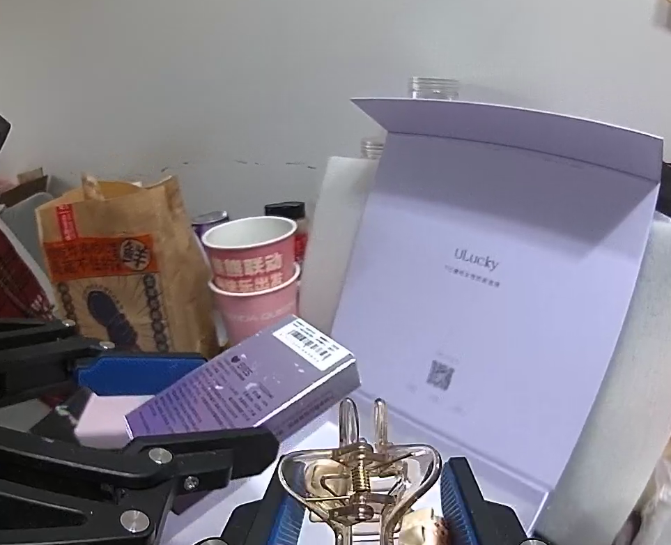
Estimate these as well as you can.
Q: Distance from point (91, 544) to point (44, 109) (cm)?
A: Measured in 3D, the distance from point (44, 109) to point (91, 544) is 135.4cm.
Q: How far into the scene is point (637, 396), counting from the camera (cm)?
A: The depth of point (637, 396) is 21.1cm.
Q: Give the depth of point (517, 141) relative to the camera. In cm, please.
A: The distance between the lens and point (517, 141) is 27.8cm.
Q: Can you tell how far point (44, 109) is from the camera (cm)?
A: From where the picture was taken, point (44, 109) is about 99.4cm away.
